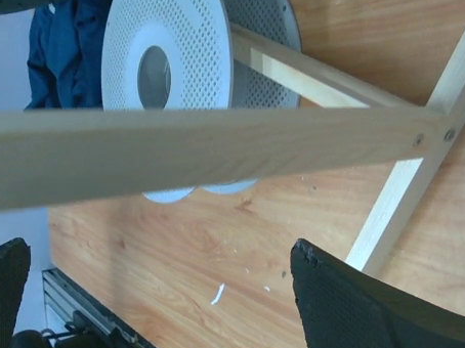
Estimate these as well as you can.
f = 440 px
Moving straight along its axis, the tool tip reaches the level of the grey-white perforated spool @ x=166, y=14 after 230 mm.
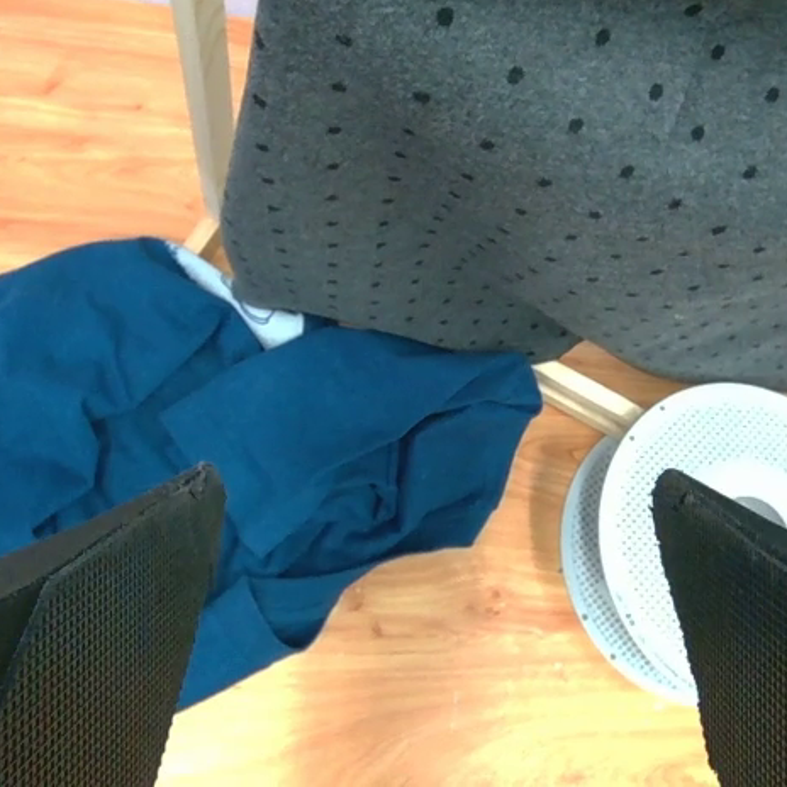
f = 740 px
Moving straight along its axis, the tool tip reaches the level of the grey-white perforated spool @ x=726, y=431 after 195 mm.
